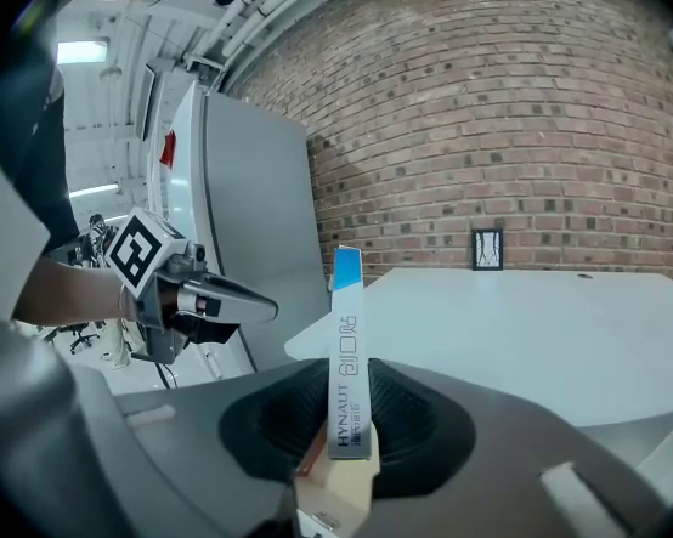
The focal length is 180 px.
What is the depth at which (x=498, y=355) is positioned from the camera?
198 millimetres

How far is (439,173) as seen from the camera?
58.8 cm

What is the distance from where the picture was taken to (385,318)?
38.5cm

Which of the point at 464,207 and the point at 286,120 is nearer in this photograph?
the point at 464,207

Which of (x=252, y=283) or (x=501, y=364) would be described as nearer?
(x=501, y=364)

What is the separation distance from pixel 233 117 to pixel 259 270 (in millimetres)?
577

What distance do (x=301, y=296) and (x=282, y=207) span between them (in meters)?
0.405

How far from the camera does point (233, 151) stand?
54.2cm

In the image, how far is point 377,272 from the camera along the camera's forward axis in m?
0.857

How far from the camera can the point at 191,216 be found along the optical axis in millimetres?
474

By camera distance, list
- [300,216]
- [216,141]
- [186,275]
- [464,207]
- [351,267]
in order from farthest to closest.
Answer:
[300,216], [464,207], [216,141], [186,275], [351,267]

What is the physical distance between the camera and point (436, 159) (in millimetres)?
578

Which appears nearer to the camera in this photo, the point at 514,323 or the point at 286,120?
the point at 514,323

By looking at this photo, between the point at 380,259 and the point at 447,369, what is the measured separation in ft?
2.130

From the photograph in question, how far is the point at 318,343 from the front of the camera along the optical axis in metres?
0.334

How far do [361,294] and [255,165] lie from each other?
0.716m

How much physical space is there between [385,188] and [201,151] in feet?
2.267

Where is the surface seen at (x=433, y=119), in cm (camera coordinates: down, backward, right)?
(-57.9, -53.6, 35.8)

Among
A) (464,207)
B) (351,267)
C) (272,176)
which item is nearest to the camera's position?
(351,267)

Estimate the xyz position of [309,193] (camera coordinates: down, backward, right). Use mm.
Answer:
(-371, -872, -138)

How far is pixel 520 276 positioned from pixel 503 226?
0.616ft

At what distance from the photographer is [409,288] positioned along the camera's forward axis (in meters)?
0.529

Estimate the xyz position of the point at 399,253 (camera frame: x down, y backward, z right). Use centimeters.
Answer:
(-7.0, -76.8, 27.1)
